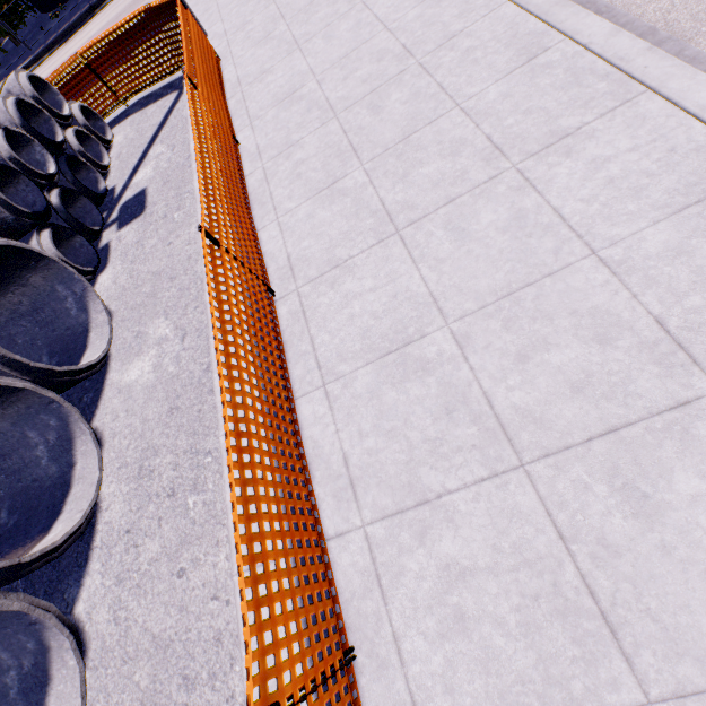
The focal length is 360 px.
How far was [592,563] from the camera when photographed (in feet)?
7.08

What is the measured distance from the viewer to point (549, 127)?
349 cm

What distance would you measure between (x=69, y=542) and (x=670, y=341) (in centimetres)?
572

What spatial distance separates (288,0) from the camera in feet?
23.9

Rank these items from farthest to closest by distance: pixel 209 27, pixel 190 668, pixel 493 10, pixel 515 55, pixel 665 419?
1. pixel 209 27
2. pixel 493 10
3. pixel 515 55
4. pixel 190 668
5. pixel 665 419

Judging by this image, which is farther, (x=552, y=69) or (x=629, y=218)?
(x=552, y=69)

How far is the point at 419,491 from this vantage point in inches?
106

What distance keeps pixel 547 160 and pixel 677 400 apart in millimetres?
2358

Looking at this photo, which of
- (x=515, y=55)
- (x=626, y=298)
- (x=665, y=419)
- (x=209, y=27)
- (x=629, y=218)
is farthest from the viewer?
(x=209, y=27)

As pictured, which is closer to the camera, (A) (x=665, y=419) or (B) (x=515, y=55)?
(A) (x=665, y=419)

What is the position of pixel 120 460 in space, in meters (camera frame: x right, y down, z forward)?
(-2.79, 1.29, 4.35)

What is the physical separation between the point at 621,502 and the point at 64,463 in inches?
227

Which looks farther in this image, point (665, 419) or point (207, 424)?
point (207, 424)

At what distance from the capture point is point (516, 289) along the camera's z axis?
3.00 m

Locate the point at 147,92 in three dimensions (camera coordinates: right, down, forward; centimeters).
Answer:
(-515, -655, 903)

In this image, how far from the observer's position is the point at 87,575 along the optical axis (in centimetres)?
388

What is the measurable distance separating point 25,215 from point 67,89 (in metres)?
5.45

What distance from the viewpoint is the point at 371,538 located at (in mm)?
2720

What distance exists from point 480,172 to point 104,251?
21.5ft

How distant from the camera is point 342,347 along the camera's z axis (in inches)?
137

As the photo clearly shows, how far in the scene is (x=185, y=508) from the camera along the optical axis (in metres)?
3.69

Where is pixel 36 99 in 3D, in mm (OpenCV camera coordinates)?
(-6135, -4910, 6991)

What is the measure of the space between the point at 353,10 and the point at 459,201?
16.3ft
